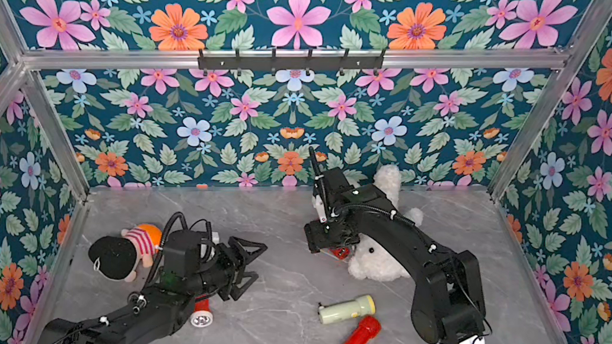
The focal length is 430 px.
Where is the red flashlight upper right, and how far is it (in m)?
(369, 327), 0.926 m
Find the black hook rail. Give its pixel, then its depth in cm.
(238, 64), 93.8 cm
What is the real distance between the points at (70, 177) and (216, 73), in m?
0.521
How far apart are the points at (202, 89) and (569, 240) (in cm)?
90.7
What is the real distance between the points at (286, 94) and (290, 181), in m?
0.278
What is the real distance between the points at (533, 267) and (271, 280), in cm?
67.8
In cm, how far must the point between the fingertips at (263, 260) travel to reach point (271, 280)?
16.5
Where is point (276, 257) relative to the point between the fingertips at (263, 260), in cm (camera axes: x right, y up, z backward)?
3.2, -0.6, -19.3
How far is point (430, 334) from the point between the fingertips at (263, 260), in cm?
36.6
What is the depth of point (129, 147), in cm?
114.5
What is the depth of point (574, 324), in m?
0.974
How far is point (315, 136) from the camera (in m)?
1.132
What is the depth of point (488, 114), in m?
1.079
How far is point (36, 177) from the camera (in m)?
1.053
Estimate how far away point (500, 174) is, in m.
1.206
